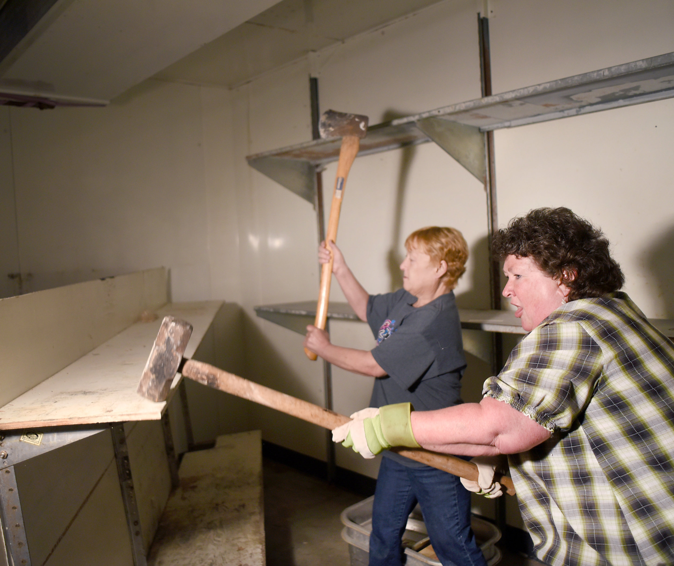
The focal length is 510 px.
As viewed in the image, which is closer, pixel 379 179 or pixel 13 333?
pixel 13 333

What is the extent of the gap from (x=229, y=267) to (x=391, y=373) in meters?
2.32

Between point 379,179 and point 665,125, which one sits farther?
point 379,179

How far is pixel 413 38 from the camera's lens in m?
2.57

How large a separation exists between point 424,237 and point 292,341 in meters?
1.82

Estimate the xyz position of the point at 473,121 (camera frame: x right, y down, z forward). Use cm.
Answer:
(56, -66, 206)

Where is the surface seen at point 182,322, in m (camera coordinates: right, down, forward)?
(-0.40, 0.10, 1.30)

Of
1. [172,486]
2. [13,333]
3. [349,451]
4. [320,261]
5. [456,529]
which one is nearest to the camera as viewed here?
[13,333]

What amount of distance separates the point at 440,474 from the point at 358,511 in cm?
79

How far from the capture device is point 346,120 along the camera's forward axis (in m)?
2.13

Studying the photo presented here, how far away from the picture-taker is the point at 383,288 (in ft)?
9.30

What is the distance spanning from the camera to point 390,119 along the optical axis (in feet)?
8.96

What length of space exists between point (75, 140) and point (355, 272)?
185 cm

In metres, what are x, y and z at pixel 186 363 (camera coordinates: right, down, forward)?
(-0.40, 0.21, 1.35)

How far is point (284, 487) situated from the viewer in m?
3.22

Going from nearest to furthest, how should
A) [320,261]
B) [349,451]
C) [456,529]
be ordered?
[456,529] < [320,261] < [349,451]

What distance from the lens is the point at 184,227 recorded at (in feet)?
11.7

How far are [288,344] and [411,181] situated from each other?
1475 millimetres

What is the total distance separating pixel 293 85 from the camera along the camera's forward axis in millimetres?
3291

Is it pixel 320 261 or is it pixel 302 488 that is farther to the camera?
pixel 302 488

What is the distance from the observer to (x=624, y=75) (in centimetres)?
141

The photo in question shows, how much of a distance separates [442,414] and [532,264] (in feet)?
1.29

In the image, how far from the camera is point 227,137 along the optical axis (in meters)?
3.71
